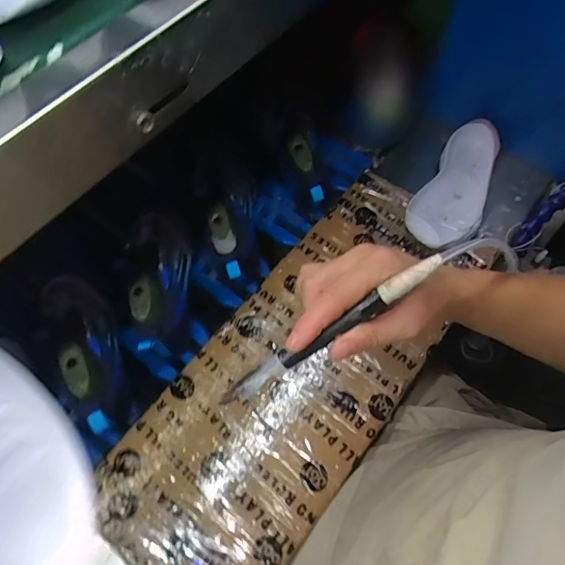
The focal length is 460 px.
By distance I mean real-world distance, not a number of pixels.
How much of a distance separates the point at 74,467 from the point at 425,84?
1.017 m

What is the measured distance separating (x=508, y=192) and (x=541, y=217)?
0.127 meters

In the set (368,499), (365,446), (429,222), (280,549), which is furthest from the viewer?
(429,222)

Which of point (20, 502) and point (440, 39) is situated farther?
point (440, 39)

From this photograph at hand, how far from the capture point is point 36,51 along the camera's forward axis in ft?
1.148

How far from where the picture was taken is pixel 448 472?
0.385 m

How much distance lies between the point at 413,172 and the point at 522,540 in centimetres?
69.3

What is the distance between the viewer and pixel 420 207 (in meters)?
0.670

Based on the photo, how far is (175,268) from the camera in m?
0.666

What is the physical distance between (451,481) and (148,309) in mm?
391

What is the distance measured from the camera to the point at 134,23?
39.1 centimetres

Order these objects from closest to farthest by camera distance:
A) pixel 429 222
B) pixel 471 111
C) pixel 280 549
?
pixel 280 549 → pixel 429 222 → pixel 471 111

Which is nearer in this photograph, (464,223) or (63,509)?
(63,509)

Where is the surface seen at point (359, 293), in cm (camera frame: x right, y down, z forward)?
(5.2, 0.8, 31.3)

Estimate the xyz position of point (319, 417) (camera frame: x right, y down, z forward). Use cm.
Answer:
(4.5, 16.5, 56.4)

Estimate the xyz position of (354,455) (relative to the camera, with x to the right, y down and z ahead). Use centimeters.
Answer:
(8.5, 20.4, 54.3)

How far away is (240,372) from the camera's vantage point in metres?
0.595

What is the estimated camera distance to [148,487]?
530mm

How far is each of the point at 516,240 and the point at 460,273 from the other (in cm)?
32.8

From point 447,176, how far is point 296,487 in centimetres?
50.2

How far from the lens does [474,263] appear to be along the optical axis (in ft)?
2.182

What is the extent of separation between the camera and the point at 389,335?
322 mm
